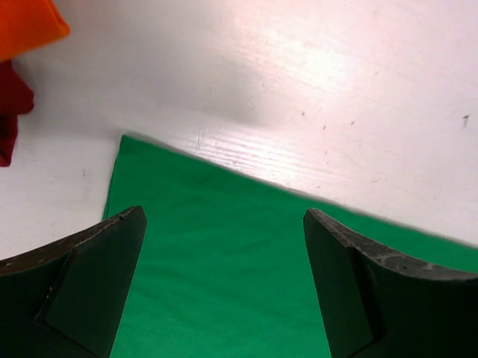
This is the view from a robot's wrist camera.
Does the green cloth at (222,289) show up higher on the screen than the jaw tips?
No.

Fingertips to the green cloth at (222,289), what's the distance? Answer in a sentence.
The green cloth is located 132 millimeters from the end effector's fingertips.

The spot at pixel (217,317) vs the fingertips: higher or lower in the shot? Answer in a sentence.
In the shot, the spot at pixel (217,317) appears lower than the fingertips.

